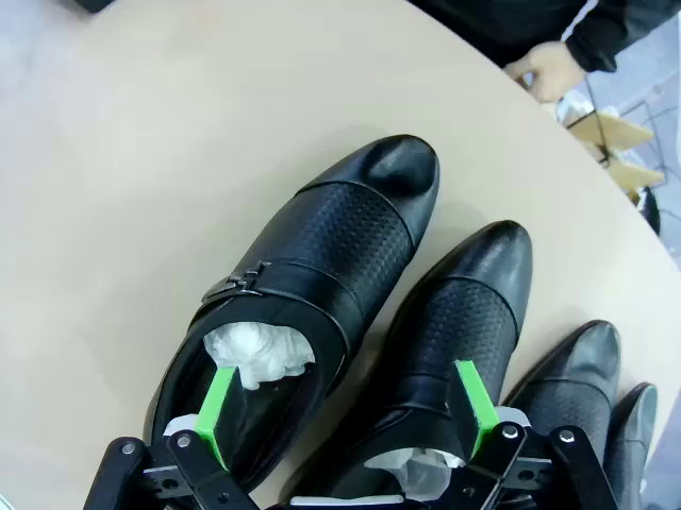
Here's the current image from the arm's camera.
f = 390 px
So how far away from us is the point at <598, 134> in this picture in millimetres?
I'd say 1075 mm.
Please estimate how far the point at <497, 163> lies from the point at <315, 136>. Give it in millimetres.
roughly 153 mm
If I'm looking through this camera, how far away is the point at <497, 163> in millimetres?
Roughly 302 mm.
